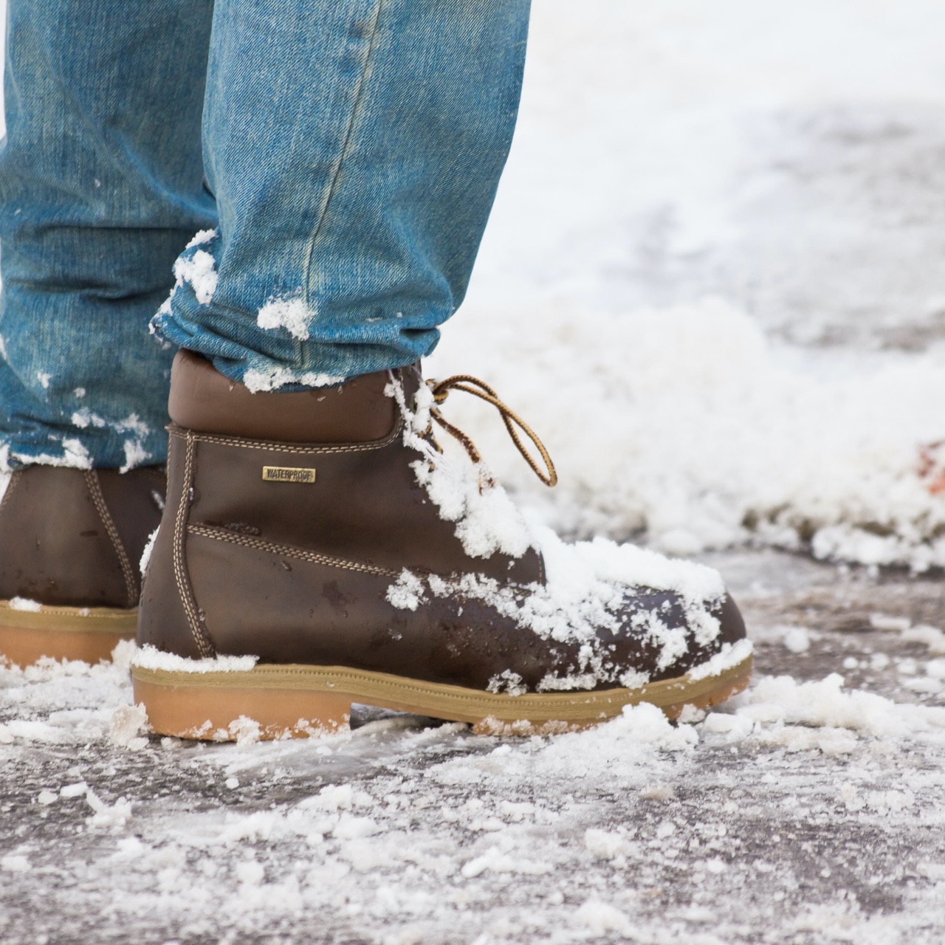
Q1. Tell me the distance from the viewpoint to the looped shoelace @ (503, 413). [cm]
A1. About 99.7 centimetres

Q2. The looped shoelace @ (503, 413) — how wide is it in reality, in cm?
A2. About 3.4 centimetres

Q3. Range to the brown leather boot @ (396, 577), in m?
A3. About 0.923 metres

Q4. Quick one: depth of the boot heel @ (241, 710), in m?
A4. About 0.905 metres

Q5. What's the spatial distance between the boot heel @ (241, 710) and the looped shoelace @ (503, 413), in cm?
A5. About 21.4 centimetres

